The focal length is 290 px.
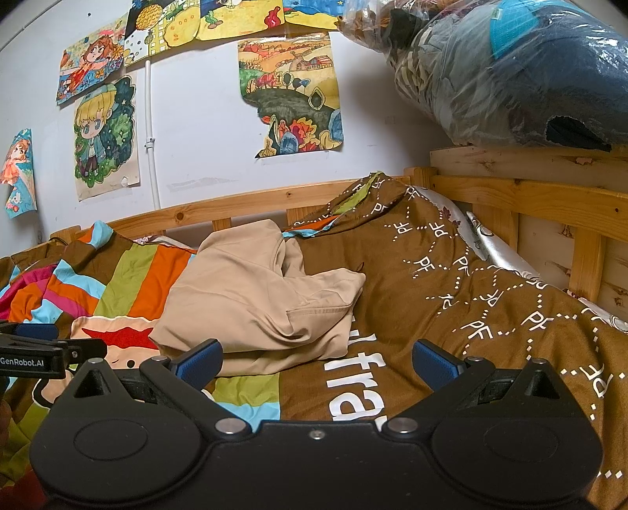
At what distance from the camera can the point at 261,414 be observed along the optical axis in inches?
10.78

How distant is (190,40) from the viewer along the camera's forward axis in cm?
55.7

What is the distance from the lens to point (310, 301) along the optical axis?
1.164 feet

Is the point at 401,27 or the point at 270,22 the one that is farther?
the point at 270,22

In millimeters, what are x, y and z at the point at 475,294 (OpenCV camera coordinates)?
(199, 29, 338)

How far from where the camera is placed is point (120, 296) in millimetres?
496

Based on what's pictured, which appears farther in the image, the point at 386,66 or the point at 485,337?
the point at 386,66

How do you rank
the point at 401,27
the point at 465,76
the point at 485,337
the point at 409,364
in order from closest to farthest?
the point at 485,337
the point at 409,364
the point at 465,76
the point at 401,27

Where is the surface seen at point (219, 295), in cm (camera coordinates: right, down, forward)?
(-12.5, 3.0, 34.6)

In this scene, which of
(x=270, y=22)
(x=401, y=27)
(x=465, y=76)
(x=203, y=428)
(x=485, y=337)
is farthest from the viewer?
(x=270, y=22)

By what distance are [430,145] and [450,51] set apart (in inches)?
15.81

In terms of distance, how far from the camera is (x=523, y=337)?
0.708ft

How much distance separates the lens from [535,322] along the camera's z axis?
22.1 centimetres

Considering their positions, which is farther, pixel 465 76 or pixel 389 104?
pixel 389 104

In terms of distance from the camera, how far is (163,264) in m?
0.592

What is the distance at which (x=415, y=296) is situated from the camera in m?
0.385

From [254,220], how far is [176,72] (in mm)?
493

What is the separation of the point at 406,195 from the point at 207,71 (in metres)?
0.617

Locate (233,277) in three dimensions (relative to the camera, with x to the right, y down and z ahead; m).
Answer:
(-0.122, 0.009, 0.401)

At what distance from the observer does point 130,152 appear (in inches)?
25.58

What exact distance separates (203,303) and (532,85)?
49.4 cm

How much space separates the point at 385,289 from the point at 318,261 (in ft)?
0.516

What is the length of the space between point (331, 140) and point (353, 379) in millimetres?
608
